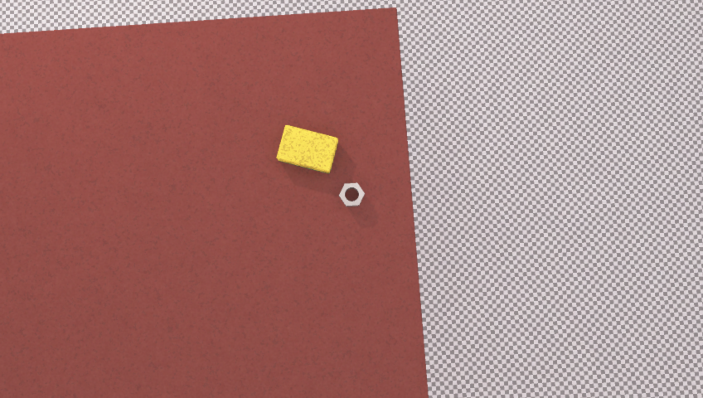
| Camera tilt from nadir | 6 deg |
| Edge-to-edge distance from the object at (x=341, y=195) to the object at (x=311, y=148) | 34 mm |
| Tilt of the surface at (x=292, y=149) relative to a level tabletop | 0 deg |
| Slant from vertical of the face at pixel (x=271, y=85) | 90 deg |
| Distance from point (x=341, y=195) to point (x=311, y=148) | 98 mm |
